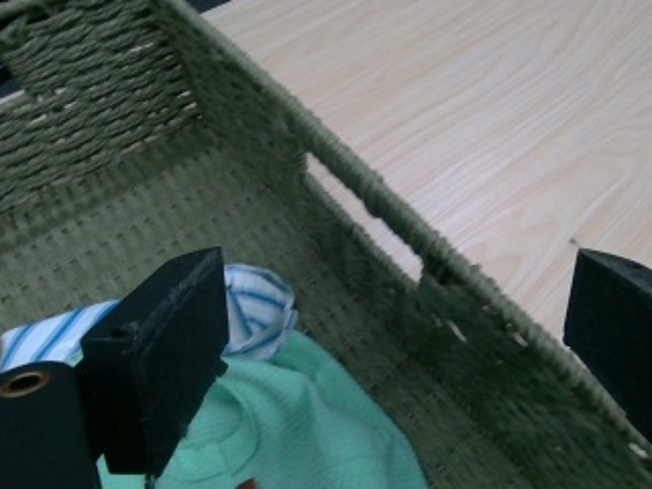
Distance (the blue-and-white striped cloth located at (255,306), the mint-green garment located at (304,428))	5.8 cm
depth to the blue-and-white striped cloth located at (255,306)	20.8 cm
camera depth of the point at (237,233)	28.8 cm
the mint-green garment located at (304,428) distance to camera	19.3 cm
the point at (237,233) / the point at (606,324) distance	23.6 cm
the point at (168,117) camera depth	32.6 cm
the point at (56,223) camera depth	30.1 cm
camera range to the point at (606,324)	8.1 cm
